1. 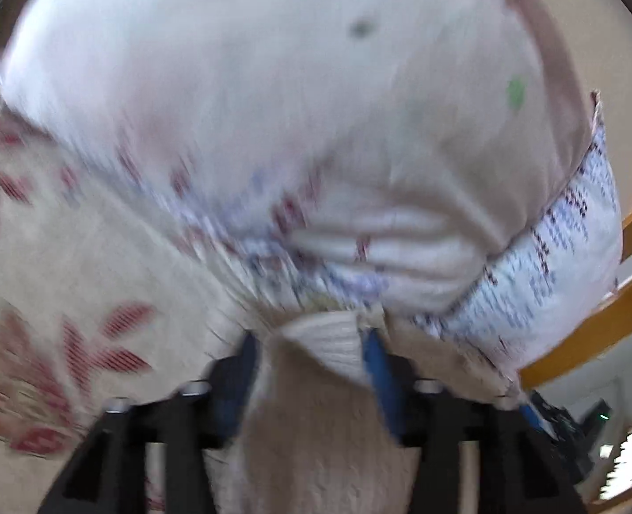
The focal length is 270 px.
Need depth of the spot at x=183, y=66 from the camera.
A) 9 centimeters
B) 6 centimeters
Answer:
A
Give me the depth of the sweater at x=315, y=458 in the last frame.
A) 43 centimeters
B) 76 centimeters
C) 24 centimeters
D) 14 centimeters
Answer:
D
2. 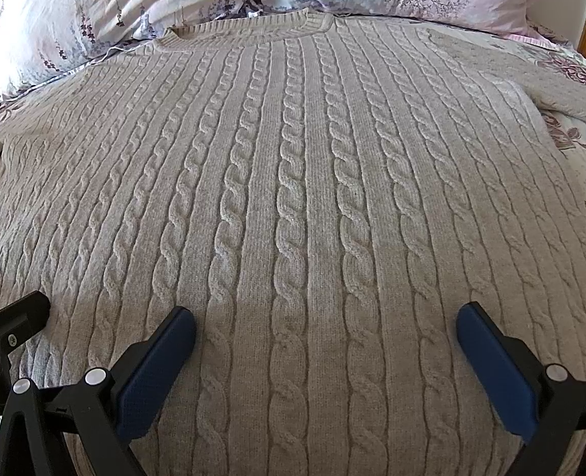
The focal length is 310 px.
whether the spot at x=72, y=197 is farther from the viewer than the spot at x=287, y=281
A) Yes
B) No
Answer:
A
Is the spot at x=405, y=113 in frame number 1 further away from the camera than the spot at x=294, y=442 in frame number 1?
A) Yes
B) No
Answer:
B
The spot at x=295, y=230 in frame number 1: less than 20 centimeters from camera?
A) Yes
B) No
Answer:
A
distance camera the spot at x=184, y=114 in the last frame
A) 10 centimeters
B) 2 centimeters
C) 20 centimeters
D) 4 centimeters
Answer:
C
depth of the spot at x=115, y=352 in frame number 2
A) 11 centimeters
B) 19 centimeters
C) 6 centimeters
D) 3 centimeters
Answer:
A
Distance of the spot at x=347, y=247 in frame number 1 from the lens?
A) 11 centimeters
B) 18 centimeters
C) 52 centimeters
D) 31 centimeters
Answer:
B
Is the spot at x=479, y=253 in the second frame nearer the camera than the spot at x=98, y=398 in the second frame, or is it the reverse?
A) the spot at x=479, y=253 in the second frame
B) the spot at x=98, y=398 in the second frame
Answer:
B
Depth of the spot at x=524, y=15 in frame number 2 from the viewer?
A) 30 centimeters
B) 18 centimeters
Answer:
A
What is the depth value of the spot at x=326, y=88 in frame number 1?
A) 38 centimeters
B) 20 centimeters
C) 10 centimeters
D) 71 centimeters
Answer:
C
